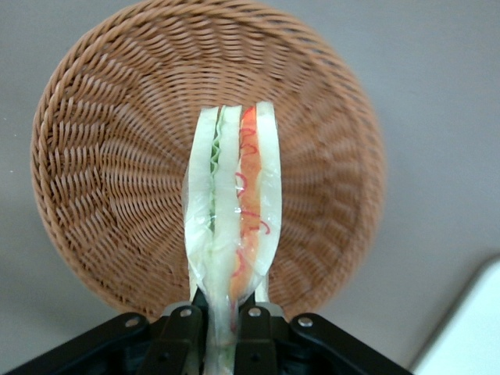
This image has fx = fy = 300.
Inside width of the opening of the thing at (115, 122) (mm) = 265
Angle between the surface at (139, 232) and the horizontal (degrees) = 5
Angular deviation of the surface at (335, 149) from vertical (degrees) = 30
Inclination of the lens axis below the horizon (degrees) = 76
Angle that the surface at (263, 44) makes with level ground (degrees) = 61
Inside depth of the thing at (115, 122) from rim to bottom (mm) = 48
